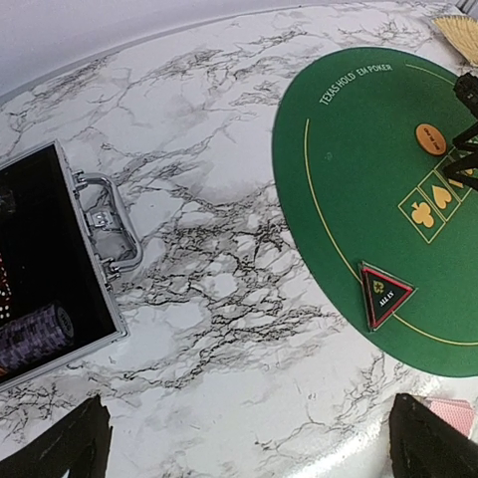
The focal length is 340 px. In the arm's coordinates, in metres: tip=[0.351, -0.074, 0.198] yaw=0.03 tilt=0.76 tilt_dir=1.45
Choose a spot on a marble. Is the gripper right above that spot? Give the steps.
Marble: pixel (240, 375)
Where the gripper would land: (219, 377)
Gap right in the picture: about 0.019 m
Gap up in the picture: about 0.000 m
Picture right, in the arm's axes = (cos(yaw), sin(yaw)) = (cos(0.03), sin(0.03)) = (1.000, 0.030)
Picture up, in the arm's axes = (-sin(yaw), cos(yaw)) = (-0.030, 1.000)
Move = gap right * picture right + gap up * picture up = 0.019 * (1.000, 0.030) + 0.000 * (-0.030, 1.000) = (0.019, 0.001) m
Goal = tip + move = (0.351, -0.074) + (0.019, 0.001) = (0.370, -0.073) m
Length of the move = sqrt(0.019^2 + 0.001^2) = 0.019 m
Lined up (within 0.02 m)? 0.019 < 0.02, so yes
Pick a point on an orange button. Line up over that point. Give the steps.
Orange button: pixel (430, 138)
Where the gripper would land: (219, 377)
Gap right in the picture: about 0.274 m
Gap up in the picture: about 0.275 m
Picture right, in the arm's axes = (cos(yaw), sin(yaw)) = (cos(0.03), sin(0.03)) = (1.000, 0.030)
Picture up, in the arm's axes = (-sin(yaw), cos(yaw)) = (-0.030, 1.000)
Move = gap right * picture right + gap up * picture up = 0.274 * (1.000, 0.030) + 0.275 * (-0.030, 1.000) = (0.266, 0.283) m
Goal = tip + move = (0.351, -0.074) + (0.266, 0.283) = (0.617, 0.209) m
Length of the move = sqrt(0.266^2 + 0.283^2) = 0.388 m
Lined up before the move (within 0.02 m)? 0.388 >= 0.02, so no
